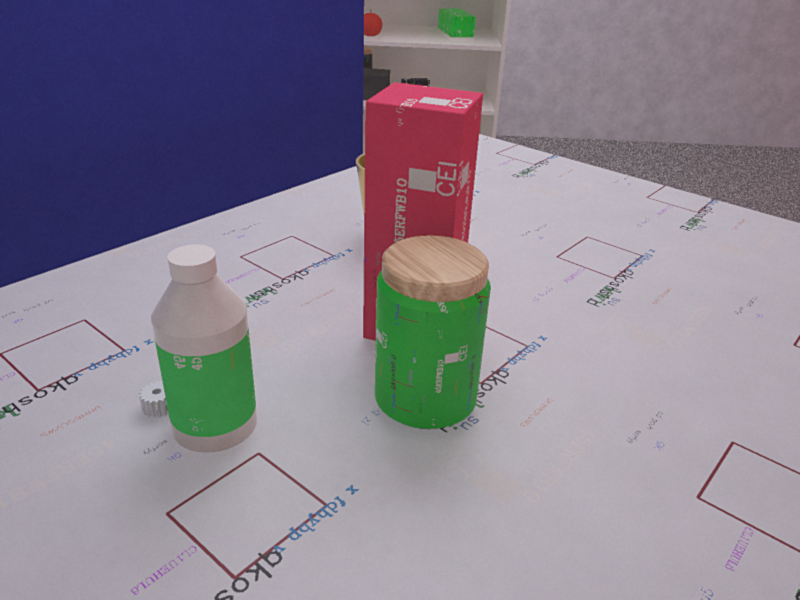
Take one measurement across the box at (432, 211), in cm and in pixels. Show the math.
Real size ≈ 9.1 cm
Edges: (364, 211), (470, 212)
Size in the image = √((470 - 364)² + (212 - 211)²) = 106 px
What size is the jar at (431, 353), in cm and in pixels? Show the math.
Real size ≈ 14.4 cm
Edges: (429, 428), (435, 236)
Size in the image = √((435 - 429)² + (428 - 236)²) = 192 px
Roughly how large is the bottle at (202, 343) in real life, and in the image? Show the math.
Real size ≈ 15.1 cm
Edges: (191, 245), (214, 451)
Size in the image = √((214 - 191)² + (451 - 245)²) = 207 px
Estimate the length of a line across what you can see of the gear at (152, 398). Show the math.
Real size ≈ 2.4 cm
Edges: (149, 385), (156, 416)
Size in the image = √((156 - 149)² + (416 - 385)²) = 32 px
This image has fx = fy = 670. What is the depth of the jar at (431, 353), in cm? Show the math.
Distance = focal length · real size / size in the image = 670 · 14.4 / 192 = 50.2 cm
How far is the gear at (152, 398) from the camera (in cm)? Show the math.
Distance = focal length · real size / size in the image = 670 · 2.4 / 32 = 50.2 cm
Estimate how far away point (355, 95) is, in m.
1.306
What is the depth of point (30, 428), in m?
0.496
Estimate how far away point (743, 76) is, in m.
3.021
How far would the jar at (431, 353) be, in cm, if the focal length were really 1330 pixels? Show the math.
Distance = focal length · real size / size in the image = 1330 · 14.4 / 192 = 99.8 cm
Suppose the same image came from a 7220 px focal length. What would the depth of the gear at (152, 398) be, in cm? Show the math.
Distance = focal length · real size / size in the image = 7220 · 2.4 / 32 = 541.5 cm
